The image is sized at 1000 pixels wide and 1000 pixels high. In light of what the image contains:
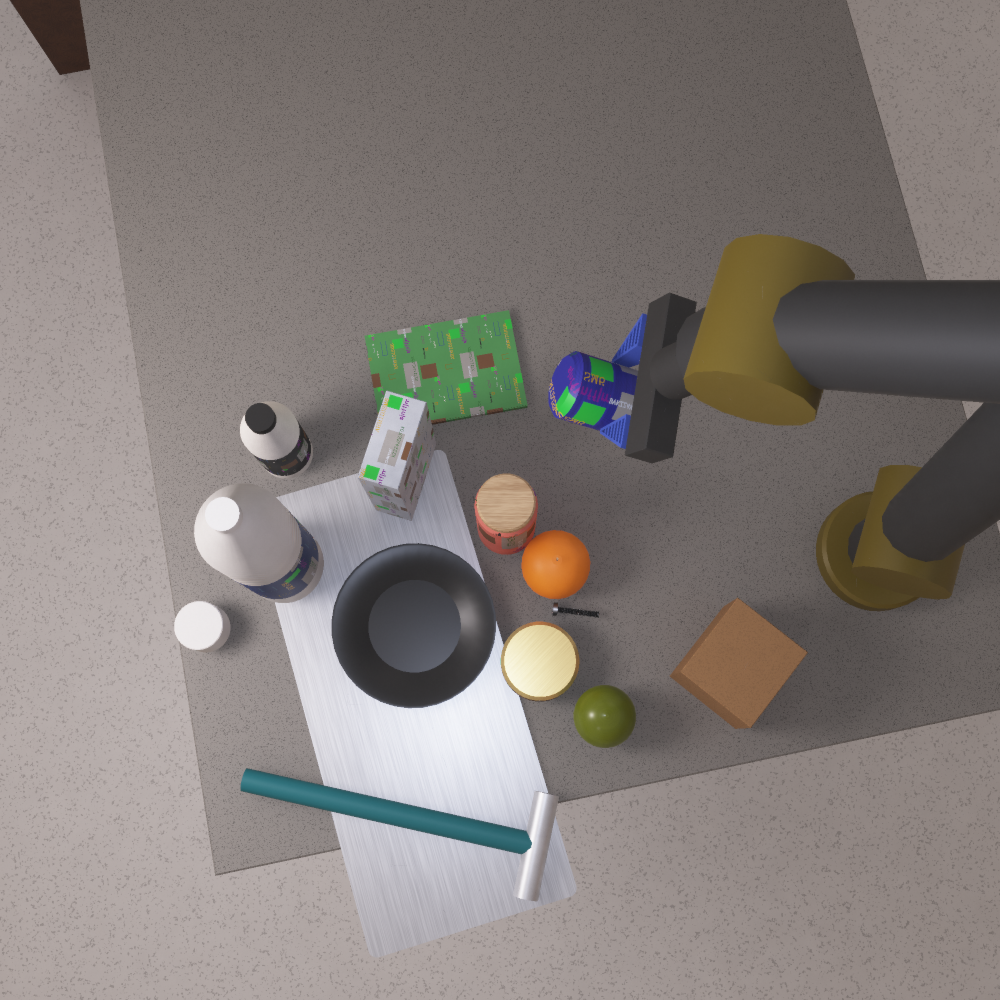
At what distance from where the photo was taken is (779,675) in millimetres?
1274

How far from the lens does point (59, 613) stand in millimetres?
2316

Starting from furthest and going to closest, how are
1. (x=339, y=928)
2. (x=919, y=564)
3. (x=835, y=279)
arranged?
1. (x=339, y=928)
2. (x=919, y=564)
3. (x=835, y=279)

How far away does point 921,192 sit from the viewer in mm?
2469

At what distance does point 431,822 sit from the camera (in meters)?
1.307

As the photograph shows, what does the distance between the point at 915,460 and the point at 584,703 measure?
1.560 feet

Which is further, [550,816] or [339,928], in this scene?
[339,928]

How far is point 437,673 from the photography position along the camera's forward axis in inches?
53.33

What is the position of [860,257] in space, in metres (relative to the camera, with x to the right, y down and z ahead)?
(0.425, -0.286, 1.456)

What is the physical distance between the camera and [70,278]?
2443 millimetres

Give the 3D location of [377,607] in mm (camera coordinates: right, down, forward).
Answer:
(-136, 119, 1372)

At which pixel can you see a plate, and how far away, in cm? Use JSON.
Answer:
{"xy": [413, 625], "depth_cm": 136.8}

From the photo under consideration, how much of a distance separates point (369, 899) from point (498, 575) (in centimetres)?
37.4

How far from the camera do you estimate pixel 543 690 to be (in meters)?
1.323

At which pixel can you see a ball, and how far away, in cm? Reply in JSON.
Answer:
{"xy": [604, 716], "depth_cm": 128.9}

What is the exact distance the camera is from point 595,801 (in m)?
2.245

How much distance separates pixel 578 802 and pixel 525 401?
3.505 ft

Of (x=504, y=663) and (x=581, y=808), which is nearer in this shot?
(x=504, y=663)

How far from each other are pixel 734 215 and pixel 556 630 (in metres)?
0.542
